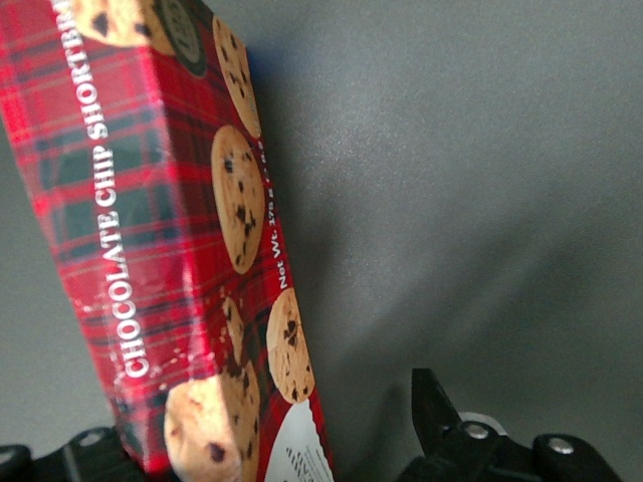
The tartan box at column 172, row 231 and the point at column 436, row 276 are 11.2 cm apart.
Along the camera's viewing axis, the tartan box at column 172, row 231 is 9.0 cm out.
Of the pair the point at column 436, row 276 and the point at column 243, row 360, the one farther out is the point at column 436, row 276.
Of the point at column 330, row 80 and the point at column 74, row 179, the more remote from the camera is the point at column 330, row 80.
